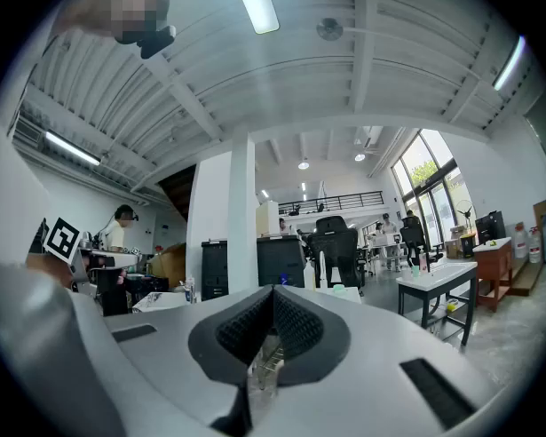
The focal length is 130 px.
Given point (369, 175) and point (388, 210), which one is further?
point (369, 175)

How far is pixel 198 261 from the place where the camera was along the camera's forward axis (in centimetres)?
169.7

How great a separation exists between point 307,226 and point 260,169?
13.108 ft

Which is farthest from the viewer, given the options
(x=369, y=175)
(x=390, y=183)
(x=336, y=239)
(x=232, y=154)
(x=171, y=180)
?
(x=369, y=175)

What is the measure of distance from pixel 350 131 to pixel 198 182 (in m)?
6.358

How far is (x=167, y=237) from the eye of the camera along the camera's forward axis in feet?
12.038

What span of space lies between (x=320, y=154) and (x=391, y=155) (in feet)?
11.776

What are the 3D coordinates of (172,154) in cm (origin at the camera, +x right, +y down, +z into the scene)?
(-178.7, -114.8, 192.9)

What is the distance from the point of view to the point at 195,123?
5.076 feet

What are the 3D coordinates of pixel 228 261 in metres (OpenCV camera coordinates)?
(-0.423, 0.411, 1.213)

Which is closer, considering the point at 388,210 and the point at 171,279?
the point at 171,279

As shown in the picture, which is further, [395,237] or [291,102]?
[395,237]

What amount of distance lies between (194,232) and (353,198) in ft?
23.082

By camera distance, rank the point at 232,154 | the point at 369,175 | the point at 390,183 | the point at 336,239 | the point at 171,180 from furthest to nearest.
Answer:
1. the point at 369,175
2. the point at 390,183
3. the point at 171,180
4. the point at 232,154
5. the point at 336,239

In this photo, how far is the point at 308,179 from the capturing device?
21.819 feet

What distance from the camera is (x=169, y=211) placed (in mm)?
3841

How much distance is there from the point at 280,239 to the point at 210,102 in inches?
74.79

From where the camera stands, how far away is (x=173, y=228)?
390.7 centimetres

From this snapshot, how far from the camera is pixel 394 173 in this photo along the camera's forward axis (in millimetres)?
5085

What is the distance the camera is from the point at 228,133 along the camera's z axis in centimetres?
169.9

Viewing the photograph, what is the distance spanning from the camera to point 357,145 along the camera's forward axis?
540.7cm

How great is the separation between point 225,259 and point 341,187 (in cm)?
687.3

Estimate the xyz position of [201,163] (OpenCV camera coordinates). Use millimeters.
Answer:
(-1189, -915, 2004)
